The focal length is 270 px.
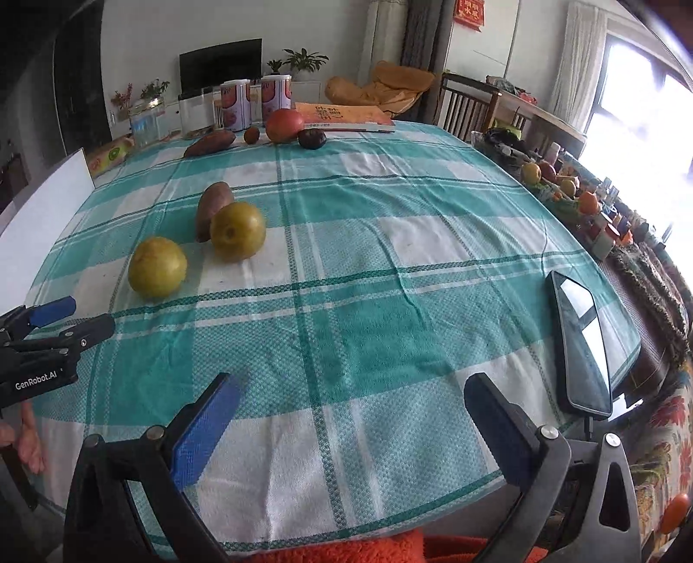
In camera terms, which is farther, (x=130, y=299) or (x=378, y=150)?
(x=378, y=150)

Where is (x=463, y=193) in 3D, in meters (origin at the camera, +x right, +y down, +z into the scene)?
(0.160, -0.148, 0.335)

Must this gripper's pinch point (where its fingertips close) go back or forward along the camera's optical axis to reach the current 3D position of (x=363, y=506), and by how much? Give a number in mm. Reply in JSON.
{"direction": "back", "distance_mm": 19}

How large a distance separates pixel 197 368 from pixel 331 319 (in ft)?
0.324

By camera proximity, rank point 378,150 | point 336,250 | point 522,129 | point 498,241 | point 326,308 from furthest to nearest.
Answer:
point 522,129, point 378,150, point 498,241, point 336,250, point 326,308

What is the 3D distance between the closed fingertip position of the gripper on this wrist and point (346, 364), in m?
0.036

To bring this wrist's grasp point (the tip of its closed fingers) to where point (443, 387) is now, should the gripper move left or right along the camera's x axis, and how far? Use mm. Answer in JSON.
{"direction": "right", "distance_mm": 59}

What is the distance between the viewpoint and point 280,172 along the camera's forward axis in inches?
12.60

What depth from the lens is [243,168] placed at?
1.083 ft

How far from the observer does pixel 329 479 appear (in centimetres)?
12.1

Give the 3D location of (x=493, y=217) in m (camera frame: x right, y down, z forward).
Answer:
(0.189, -0.106, 0.306)

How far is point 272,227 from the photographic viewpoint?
0.809 feet

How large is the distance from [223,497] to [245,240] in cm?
17.9

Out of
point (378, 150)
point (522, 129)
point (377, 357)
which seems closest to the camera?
point (377, 357)

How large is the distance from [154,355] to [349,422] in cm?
14.2

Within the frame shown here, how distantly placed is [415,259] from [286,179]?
19.7 centimetres

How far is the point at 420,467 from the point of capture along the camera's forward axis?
127 millimetres

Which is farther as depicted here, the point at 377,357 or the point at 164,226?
the point at 164,226

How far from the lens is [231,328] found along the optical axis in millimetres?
174

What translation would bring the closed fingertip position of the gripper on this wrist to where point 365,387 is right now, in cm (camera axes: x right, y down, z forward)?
(0.8, 1.9, 2.7)

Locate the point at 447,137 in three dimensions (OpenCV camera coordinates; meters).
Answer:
(0.240, -0.397, 0.542)

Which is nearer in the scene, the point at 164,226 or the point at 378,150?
the point at 164,226

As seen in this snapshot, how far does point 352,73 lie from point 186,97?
259.2 centimetres

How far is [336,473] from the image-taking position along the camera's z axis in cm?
12.3

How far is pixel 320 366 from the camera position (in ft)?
0.535

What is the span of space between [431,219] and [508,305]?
0.417 feet

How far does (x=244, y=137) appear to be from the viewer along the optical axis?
1.282 ft
